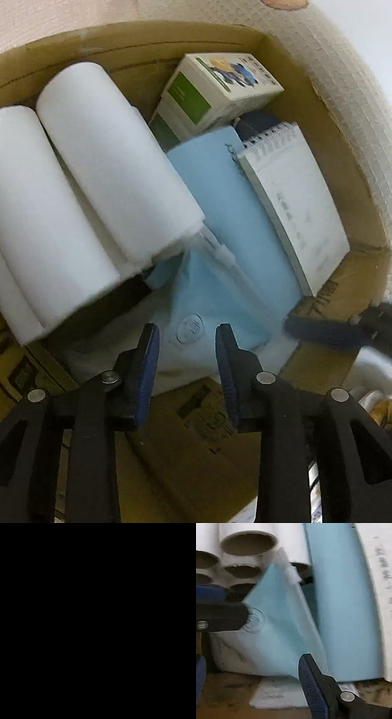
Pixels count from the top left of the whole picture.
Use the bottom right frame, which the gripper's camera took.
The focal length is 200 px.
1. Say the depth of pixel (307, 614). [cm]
13.7
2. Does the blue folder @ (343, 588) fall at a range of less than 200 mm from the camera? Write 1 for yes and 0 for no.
1
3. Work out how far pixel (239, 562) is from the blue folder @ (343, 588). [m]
0.083
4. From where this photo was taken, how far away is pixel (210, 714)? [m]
0.133
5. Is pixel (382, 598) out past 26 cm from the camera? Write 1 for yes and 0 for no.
0
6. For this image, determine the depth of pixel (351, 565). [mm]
133
